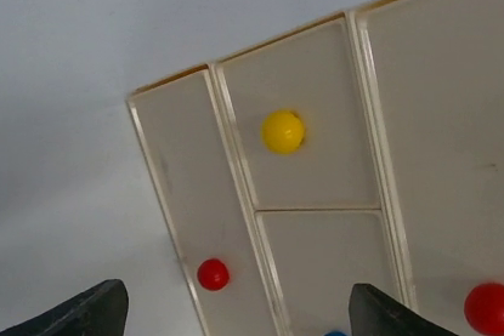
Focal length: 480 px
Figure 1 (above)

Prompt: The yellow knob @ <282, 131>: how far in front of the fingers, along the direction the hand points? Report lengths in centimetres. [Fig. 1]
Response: ~8.4 centimeters.

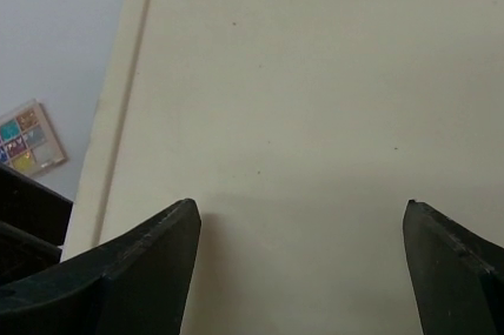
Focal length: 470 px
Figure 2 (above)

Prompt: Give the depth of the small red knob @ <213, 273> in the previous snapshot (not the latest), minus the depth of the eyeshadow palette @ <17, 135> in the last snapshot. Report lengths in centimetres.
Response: -14.8 centimeters.

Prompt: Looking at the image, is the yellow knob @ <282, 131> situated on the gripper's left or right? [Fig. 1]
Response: Right.

